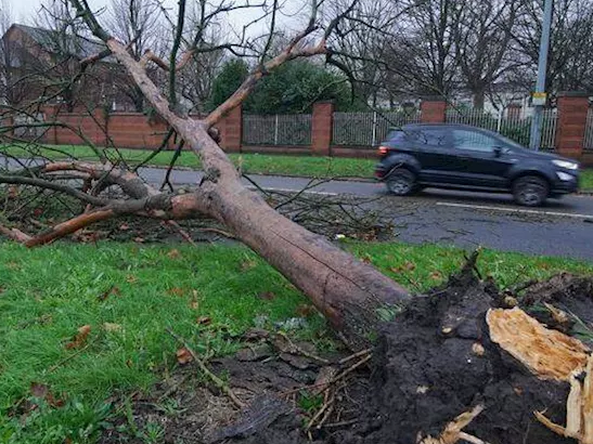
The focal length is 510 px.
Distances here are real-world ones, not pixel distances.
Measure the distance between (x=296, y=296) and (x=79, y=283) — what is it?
1.45 m

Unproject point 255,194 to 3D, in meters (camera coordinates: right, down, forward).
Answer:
(-0.33, -0.21, 3.69)

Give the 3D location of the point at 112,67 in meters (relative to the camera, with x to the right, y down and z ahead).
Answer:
(-2.39, -1.99, 6.18)

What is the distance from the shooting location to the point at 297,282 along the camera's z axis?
277cm

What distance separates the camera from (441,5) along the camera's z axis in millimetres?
22931

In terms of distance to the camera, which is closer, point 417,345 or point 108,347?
point 417,345

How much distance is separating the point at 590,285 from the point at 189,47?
16.3 ft

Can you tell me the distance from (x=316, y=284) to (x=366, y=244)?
2.59 metres

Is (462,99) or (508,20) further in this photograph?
(462,99)

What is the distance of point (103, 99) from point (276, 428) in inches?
308

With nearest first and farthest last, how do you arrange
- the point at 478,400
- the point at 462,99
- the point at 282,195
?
the point at 478,400, the point at 282,195, the point at 462,99

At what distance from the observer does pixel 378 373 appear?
197cm

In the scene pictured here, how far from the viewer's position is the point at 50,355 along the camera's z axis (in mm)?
2316

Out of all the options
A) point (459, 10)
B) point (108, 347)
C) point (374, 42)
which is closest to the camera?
point (108, 347)

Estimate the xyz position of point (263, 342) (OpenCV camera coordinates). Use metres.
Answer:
(-0.19, 0.62, 2.61)

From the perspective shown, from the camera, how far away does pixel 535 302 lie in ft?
6.52

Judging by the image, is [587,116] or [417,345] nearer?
[417,345]

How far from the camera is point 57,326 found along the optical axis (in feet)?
8.53

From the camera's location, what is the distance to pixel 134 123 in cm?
2172

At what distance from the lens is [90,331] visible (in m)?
2.57

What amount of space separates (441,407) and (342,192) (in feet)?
30.0

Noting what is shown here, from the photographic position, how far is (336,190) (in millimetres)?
11133

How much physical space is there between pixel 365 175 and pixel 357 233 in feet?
26.6
